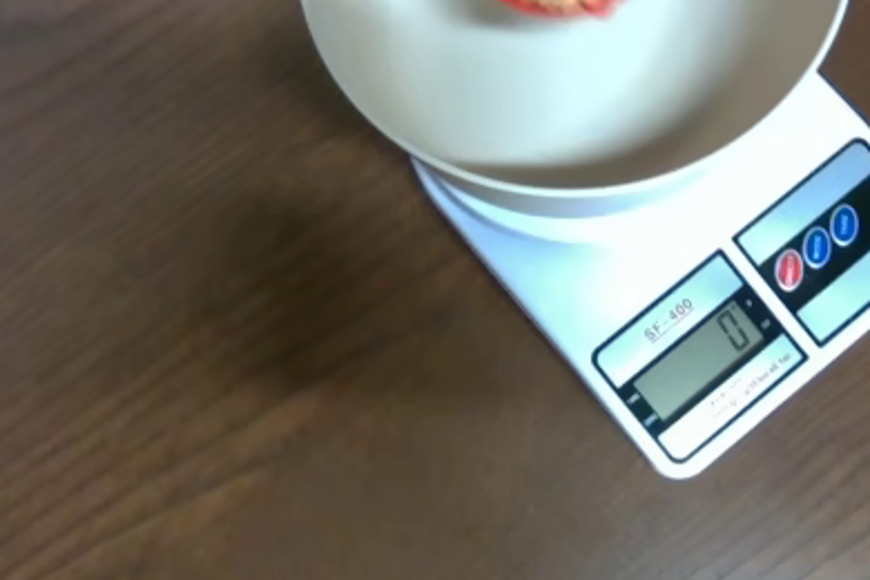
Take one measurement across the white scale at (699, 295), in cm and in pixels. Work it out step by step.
True size ≈ 15.3 cm
Opposite edges: (544, 331), (832, 91)
Size in pixels = √((832 − 544)² + (331 − 91)²) = 375 px
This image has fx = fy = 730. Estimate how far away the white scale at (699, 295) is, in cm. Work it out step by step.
Distance = focal length × true size / size in pixels = 730 × 15.3 / 375 = 29.8 cm
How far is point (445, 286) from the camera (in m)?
0.310
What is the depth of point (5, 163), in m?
0.328
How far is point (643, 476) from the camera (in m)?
0.296
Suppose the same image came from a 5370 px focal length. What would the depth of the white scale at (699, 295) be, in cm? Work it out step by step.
Distance = focal length × true size / size in pixels = 5370 × 15.3 / 375 = 219.1 cm
